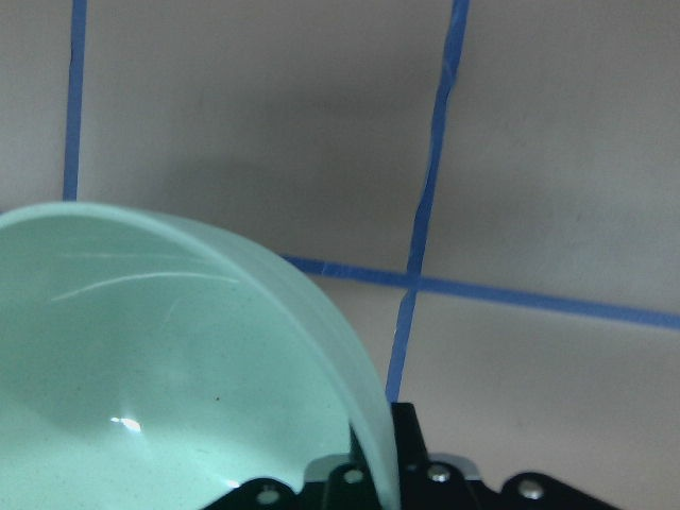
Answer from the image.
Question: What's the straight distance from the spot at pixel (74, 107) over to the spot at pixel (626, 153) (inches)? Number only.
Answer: 14.0

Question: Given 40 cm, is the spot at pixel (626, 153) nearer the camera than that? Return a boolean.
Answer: true

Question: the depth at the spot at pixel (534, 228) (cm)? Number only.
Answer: 31.4

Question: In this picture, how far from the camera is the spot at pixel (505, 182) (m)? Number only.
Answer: 0.311

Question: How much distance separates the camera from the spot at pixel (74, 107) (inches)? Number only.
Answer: 12.9

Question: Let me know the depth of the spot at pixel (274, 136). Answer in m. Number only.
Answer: 0.319

